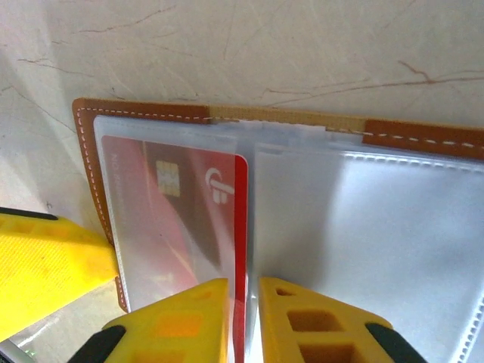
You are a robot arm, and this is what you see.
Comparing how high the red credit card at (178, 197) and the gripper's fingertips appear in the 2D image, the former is higher.
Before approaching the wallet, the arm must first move 1.1 inches right and 1.4 inches up.
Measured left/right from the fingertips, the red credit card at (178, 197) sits 0.8 inches left.
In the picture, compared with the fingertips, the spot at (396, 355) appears lower.
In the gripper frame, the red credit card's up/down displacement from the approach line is 1.0 inches up.
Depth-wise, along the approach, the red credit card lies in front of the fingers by 0.6 inches.
